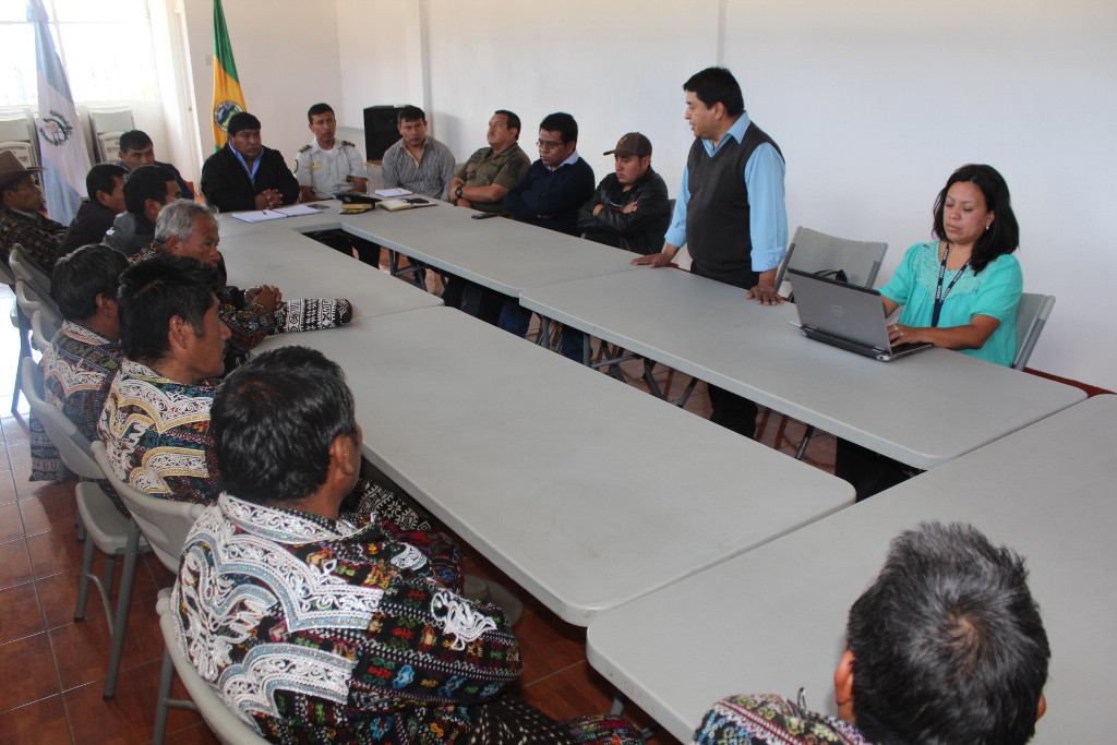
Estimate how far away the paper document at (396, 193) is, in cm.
506.4
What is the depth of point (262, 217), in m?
4.531
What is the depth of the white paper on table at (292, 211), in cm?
466.2
